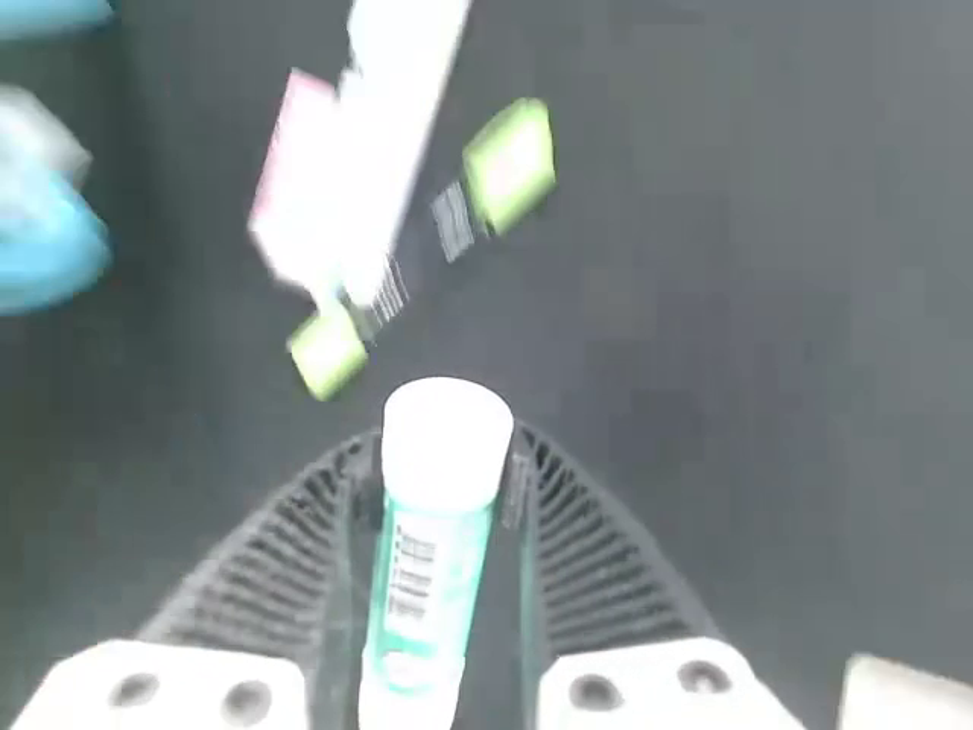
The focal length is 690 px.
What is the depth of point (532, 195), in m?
0.30
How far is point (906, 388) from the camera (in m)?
0.34
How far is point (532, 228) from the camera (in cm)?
30.2
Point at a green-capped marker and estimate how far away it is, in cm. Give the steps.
Position in the image: (508, 160)
Opposite edges: (481, 130), (545, 194)
Apparent size = √((545 - 481)² + (194 - 130)²) = 91 px
True size ≈ 3.9 cm
Distance = focal length × true size / apparent size = 690 × 3.9 / 91 = 29.6 cm
